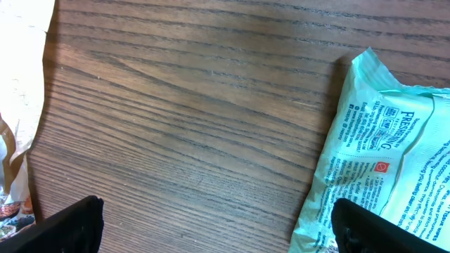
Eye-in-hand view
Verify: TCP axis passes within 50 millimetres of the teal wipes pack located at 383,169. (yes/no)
No.
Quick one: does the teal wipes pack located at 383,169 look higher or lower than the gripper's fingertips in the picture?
Higher.
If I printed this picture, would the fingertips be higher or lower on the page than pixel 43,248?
Higher.
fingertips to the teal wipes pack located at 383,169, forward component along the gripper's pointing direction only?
About 12 millimetres.
